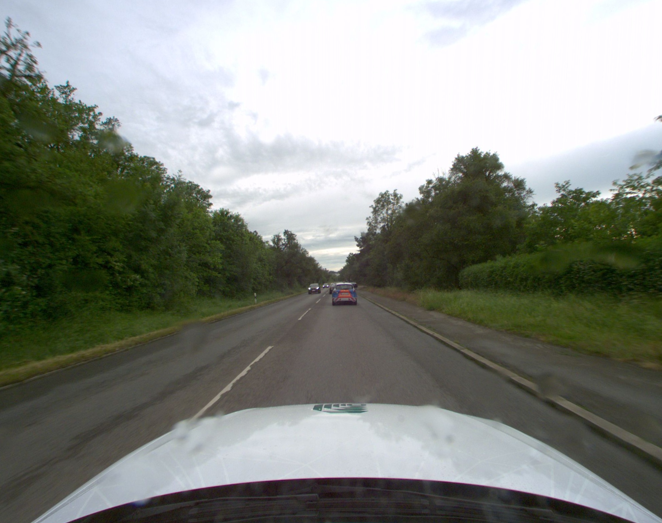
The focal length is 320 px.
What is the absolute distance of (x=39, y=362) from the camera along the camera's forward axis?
7.72 metres

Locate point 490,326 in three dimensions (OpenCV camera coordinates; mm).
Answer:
(4634, 1879, 9265)

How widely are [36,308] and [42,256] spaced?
7.33ft

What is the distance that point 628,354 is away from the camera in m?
5.23

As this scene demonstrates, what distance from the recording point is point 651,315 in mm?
7225

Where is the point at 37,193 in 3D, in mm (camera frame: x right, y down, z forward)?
(-9155, -2048, 10381)

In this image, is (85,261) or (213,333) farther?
(85,261)

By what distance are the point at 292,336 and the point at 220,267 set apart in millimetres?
18771

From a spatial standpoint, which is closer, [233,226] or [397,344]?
[397,344]

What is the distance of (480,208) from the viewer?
2339cm

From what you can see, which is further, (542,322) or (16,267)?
(16,267)

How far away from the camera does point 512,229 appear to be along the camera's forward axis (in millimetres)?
21043

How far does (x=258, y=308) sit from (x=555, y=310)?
19124 mm

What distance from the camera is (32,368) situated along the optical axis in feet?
21.9

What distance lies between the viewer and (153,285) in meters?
17.9

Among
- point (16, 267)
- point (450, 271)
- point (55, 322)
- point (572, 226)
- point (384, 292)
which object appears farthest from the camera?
point (384, 292)

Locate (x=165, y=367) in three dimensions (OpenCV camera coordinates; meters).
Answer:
(-3.35, 2.14, 6.52)

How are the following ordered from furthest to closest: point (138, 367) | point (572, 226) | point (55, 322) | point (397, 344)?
point (572, 226) → point (55, 322) → point (397, 344) → point (138, 367)

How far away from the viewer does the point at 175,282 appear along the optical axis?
714 inches

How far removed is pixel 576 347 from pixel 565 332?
1.05 meters

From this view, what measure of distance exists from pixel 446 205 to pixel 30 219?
849 inches

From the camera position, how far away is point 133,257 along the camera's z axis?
16266mm

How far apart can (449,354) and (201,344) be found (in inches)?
263
